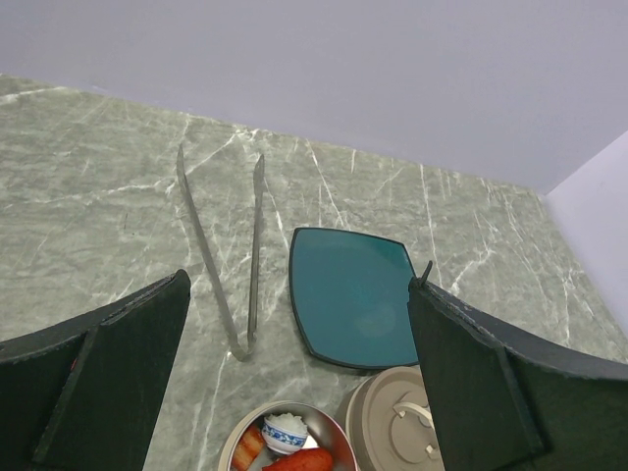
Any idea how far pixel 74,224 is from pixel 433,404?
a: 79.6 cm
b: 303.4 cm
c: 40.8 cm
d: 155.4 cm
c
From the viewpoint of this shot, is pixel 135,424 under 20 cm away?
a: Yes
b: No
a
Which is the closer of the two, pixel 36,362 or pixel 438,283?
a: pixel 438,283
b: pixel 36,362
b
